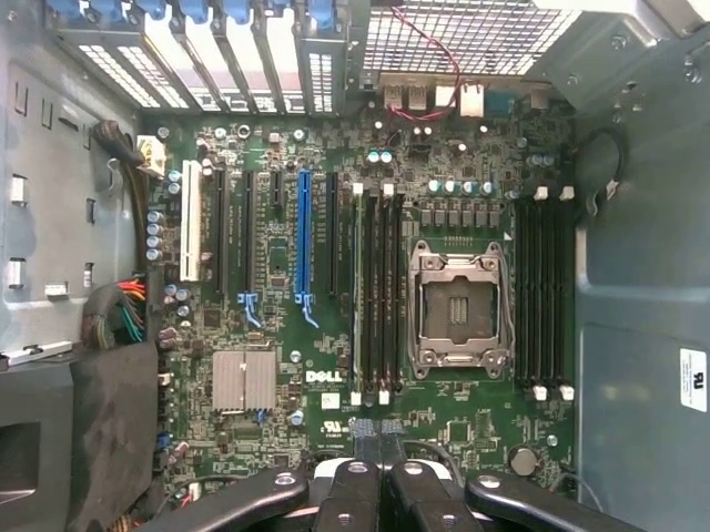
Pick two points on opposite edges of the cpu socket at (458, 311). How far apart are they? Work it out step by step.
Real size ≈ 8.6 cm
Edge pixels: (457, 254), (459, 367)
Size in pixels = sqrt((459 - 457)^2 + (367 - 254)^2) = 113 px
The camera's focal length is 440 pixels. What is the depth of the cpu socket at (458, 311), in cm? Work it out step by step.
Depth = focal length * real size / size in pixels = 440 * 8.6 / 113 = 33.5 cm
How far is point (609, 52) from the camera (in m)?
0.237
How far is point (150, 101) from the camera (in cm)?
30.4
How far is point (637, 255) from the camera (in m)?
0.275
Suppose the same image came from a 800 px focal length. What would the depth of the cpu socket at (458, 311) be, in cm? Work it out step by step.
Depth = focal length * real size / size in pixels = 800 * 8.6 / 113 = 60.9 cm
